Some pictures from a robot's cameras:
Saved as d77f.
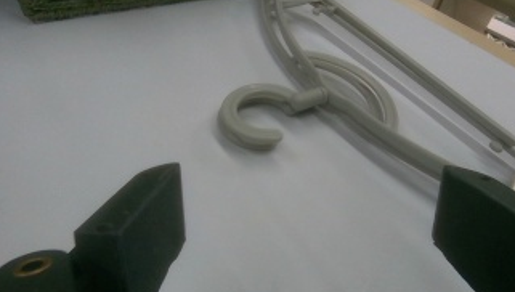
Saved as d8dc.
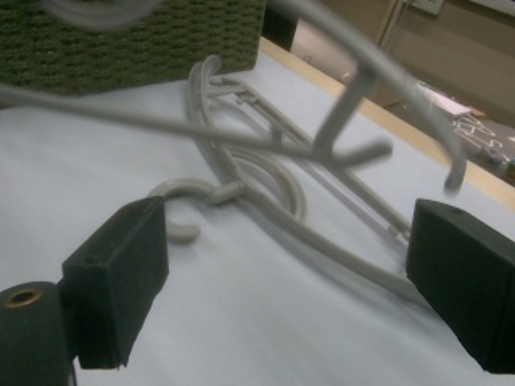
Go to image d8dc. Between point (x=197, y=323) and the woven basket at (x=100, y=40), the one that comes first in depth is point (x=197, y=323).
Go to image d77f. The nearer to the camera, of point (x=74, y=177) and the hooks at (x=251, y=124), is point (x=74, y=177).
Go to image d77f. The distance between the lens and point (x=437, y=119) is 29.5 centimeters.
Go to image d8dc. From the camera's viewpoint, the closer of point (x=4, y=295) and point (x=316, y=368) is point (x=4, y=295).
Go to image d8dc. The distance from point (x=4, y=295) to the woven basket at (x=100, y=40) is 38.6 centimeters.
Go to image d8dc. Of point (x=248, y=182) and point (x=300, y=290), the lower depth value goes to point (x=300, y=290).
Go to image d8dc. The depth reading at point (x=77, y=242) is 25.5 centimeters.
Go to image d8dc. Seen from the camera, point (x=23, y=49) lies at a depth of 33.7 centimeters.
